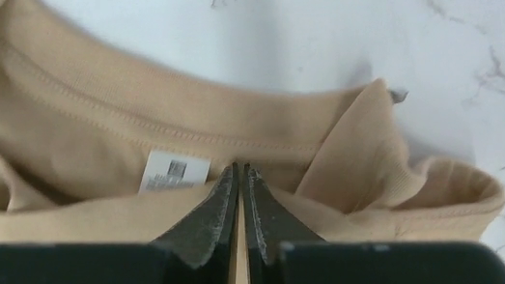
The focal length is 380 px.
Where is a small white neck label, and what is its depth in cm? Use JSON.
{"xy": [168, 170], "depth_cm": 15.0}
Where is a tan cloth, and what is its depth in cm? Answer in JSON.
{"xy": [52, 117], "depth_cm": 14.9}
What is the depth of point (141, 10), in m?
0.14
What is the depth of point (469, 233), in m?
0.15
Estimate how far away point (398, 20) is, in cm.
14.2
